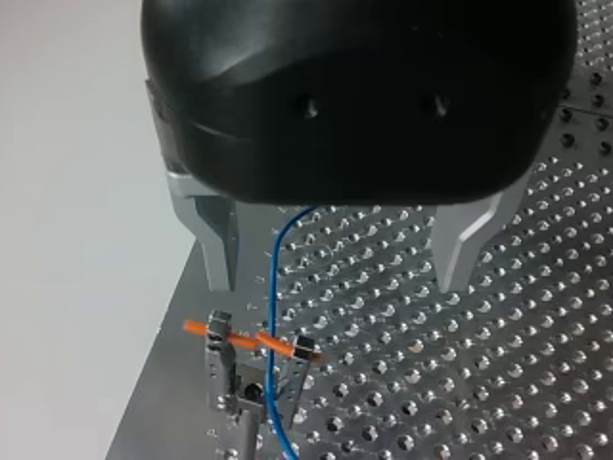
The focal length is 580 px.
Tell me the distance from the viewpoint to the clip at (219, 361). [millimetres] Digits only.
179
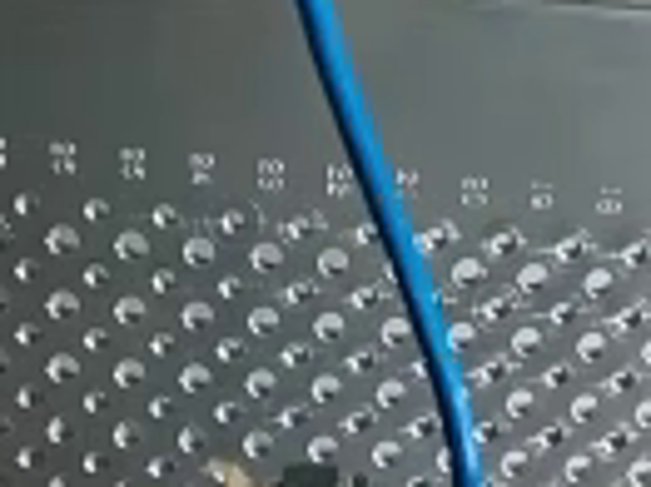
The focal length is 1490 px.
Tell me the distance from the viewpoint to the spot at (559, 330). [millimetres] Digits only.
447
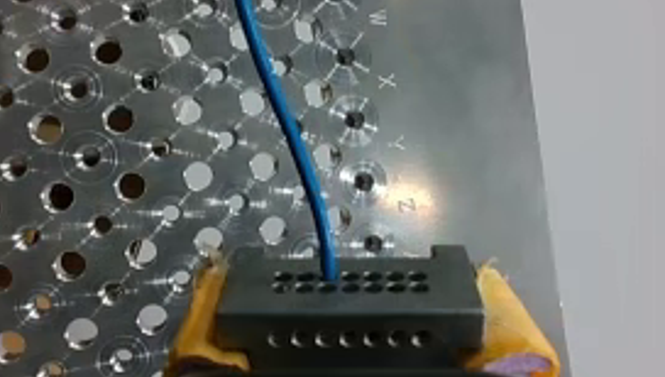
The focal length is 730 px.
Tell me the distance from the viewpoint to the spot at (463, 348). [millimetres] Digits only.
106
